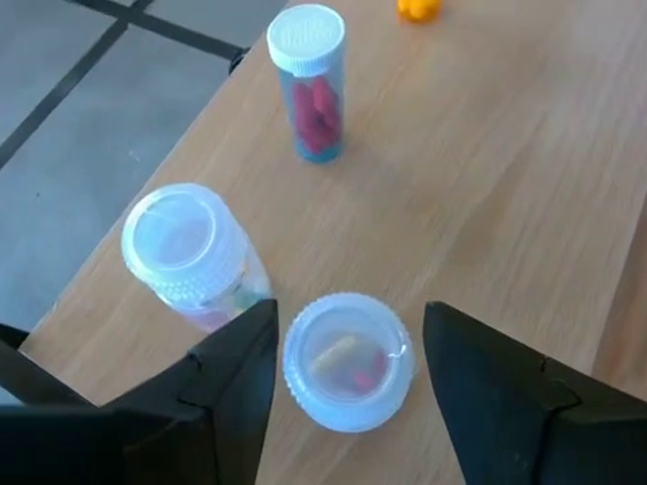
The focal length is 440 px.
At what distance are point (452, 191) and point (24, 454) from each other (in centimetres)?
17.0

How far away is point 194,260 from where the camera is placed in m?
0.117

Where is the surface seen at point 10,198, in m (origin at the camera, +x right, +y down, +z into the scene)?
(-1.039, -0.145, 1.426)

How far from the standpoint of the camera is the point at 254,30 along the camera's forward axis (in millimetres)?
1636

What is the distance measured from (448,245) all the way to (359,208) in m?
0.039

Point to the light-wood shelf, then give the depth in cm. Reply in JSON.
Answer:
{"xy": [533, 175], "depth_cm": 18.1}

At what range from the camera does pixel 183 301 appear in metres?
0.128

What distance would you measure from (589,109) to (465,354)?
0.531ft

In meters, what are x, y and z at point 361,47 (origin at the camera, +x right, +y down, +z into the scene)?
(0.019, -0.097, 0.217)

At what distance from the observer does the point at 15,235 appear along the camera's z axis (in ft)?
4.497

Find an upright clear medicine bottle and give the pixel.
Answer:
(348, 363)

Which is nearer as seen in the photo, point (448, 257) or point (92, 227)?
point (448, 257)

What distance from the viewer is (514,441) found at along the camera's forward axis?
6.8 centimetres

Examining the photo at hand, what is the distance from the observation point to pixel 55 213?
1.390 metres

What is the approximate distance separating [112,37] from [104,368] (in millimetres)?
1896

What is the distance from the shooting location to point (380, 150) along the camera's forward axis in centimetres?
19.2

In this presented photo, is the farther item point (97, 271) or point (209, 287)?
point (97, 271)

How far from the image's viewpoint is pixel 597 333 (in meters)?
0.154

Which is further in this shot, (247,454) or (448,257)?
(448,257)
